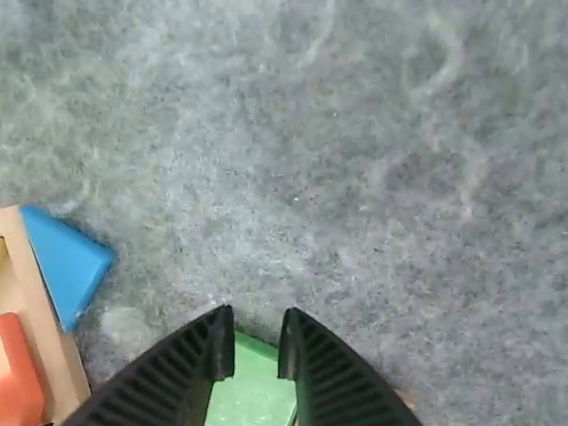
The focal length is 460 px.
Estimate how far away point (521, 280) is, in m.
0.150
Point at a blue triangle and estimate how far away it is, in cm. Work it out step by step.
Pixel: (66, 262)
Edges: (40, 271), (107, 246)
Size in the image = √((107 - 40)² + (271 - 246)²) = 72 px
Physical size ≈ 2.6 cm
Distance = focal length · physical size / size in the image = 460 · 2.6 / 72 = 16.6 cm
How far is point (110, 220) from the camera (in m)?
0.169
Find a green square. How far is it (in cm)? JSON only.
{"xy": [252, 402], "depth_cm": 16.5}
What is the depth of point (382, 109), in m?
0.146
